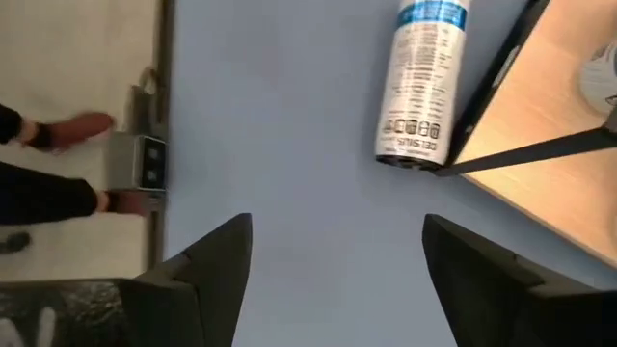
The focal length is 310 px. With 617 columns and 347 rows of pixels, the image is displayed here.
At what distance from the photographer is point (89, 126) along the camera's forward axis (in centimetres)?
102.2

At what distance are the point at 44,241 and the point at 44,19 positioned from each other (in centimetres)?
78.4

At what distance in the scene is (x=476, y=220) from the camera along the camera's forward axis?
10.60 inches

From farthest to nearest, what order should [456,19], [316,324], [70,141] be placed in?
1. [70,141]
2. [316,324]
3. [456,19]

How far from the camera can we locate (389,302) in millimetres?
263

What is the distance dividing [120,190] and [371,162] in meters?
0.201

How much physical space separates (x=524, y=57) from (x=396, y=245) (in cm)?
18.0

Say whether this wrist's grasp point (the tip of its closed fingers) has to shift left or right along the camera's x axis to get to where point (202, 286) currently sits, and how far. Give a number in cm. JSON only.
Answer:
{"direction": "left", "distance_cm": 3.3}

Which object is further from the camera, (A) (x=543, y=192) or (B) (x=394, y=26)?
(B) (x=394, y=26)

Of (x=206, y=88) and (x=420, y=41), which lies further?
(x=206, y=88)

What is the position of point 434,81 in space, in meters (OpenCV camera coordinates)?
(0.087, -0.067, 0.222)

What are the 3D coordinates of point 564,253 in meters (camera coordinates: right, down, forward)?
(0.214, 0.067, 0.263)

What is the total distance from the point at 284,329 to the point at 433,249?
0.671 ft

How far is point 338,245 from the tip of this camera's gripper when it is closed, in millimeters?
165

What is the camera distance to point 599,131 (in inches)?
4.29

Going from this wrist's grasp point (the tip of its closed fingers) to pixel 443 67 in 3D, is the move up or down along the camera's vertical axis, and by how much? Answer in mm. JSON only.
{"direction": "up", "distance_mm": 96}

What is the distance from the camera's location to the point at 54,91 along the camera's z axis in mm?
1074

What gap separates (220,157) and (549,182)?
266 millimetres

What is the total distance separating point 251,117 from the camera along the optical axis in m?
0.284

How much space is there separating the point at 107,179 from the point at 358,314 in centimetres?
22.3

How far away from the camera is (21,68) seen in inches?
42.57

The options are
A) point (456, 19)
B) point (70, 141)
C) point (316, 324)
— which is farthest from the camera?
point (70, 141)

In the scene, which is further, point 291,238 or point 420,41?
point 291,238

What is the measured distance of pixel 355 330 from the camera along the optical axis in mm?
261

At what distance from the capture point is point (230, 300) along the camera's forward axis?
0.080 metres

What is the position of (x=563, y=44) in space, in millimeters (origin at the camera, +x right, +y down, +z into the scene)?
(194, -102, 239)

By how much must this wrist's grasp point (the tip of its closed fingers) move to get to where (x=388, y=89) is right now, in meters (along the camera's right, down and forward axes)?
(0.047, -0.084, 0.128)
